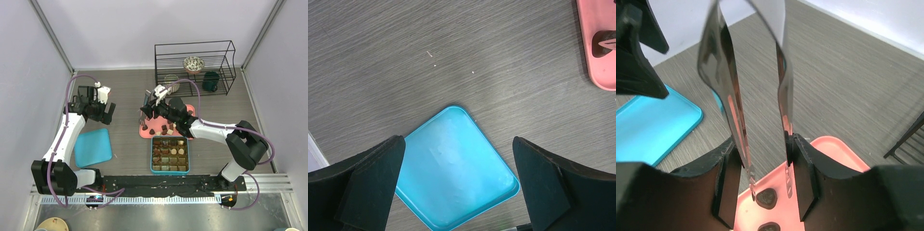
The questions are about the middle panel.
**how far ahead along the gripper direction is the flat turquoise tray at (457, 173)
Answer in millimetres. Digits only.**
48

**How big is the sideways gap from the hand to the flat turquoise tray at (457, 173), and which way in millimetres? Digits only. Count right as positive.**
-5

